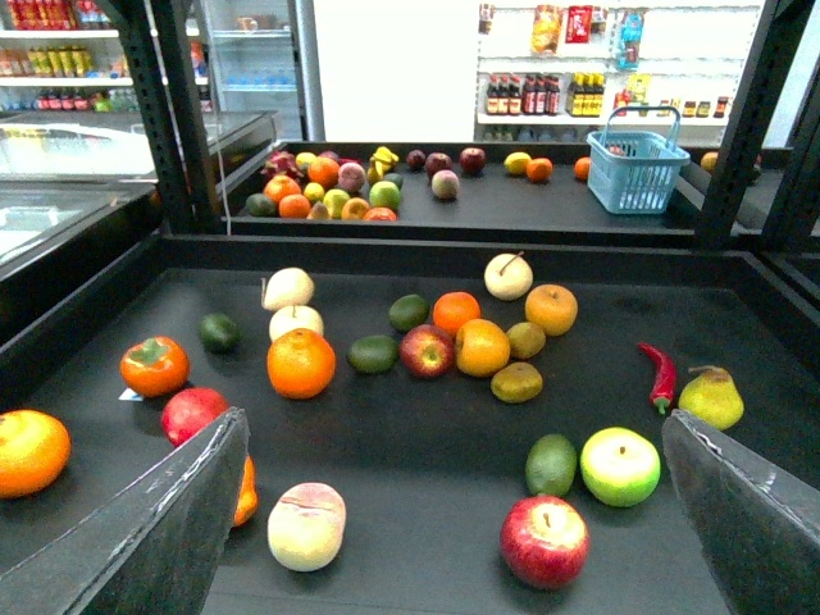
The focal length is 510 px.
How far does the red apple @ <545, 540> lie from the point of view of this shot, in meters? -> It's 0.478m away.
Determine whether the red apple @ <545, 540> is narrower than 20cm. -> Yes
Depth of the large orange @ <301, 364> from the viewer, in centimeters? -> I'd say 69.4cm.
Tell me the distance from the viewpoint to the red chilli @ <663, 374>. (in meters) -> About 0.758m.
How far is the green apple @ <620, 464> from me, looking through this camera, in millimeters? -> 562mm.
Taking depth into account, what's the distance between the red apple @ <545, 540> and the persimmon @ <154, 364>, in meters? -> I get 0.549m.
